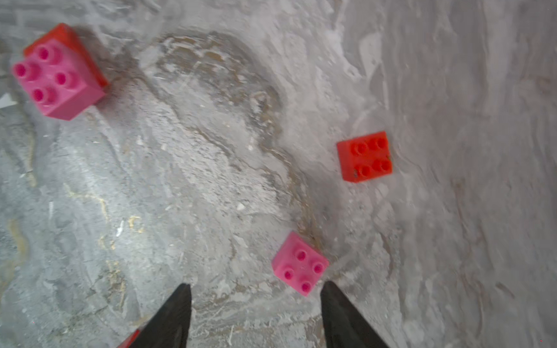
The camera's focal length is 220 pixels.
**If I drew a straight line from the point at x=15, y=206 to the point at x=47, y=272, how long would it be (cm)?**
5.6 cm

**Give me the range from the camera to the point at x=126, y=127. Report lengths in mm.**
164 mm

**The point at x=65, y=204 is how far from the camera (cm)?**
15.9 cm

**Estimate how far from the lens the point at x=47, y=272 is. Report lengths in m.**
0.160 m

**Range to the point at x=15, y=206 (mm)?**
153 mm

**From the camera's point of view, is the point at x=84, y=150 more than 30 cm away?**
Nope

